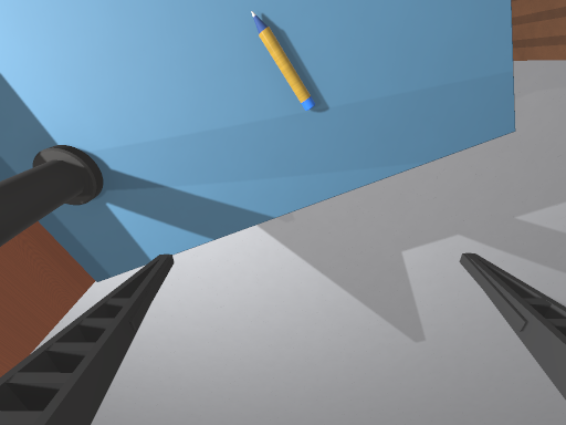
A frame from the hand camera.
[INFO] the spot at pixel column 243, row 355 camera distance: 1.68 meters
[INFO] the marker at column 283, row 63 distance to camera: 0.33 meters
[INFO] the spot at pixel column 188, row 350 depth from viewpoint: 1.67 meters
